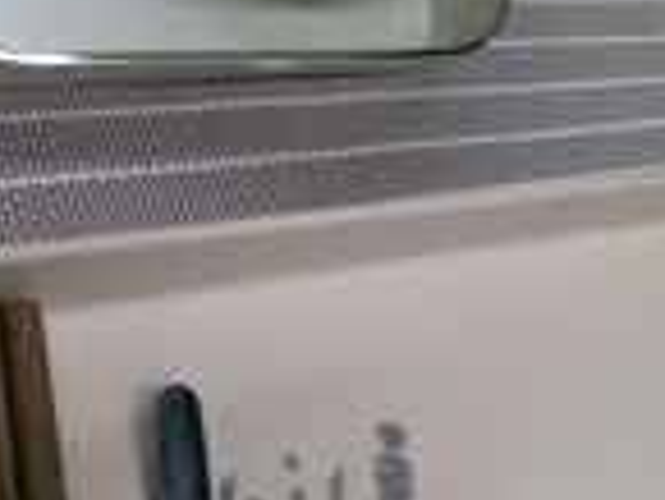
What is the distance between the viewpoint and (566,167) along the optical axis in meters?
0.249

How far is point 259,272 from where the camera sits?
0.594 feet

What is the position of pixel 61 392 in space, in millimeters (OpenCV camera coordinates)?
(-43, 23, 153)

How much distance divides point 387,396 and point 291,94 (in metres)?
0.066

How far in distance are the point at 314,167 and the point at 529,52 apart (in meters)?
0.080

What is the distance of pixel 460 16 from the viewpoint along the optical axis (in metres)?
0.234

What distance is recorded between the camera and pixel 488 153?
236 mm

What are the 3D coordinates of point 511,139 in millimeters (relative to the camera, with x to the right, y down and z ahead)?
(40, -25, 242)

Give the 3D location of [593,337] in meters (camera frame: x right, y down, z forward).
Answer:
(0.056, 0.020, 0.227)

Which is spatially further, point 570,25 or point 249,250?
point 570,25

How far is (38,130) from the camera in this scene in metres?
0.174

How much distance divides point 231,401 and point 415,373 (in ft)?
0.136

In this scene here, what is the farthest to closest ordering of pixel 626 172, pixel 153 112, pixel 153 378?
pixel 626 172 → pixel 153 112 → pixel 153 378

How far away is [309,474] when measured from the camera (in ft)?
0.563

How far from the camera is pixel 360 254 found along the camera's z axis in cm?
19.5

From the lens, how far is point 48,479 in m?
0.140

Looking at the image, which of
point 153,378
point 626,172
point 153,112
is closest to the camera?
point 153,378

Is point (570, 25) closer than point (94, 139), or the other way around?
point (94, 139)

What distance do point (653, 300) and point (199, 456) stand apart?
0.423 feet

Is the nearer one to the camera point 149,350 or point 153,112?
point 149,350

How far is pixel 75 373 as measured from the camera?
6.12 inches

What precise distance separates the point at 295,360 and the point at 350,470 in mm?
22

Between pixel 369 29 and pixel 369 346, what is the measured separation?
75 millimetres
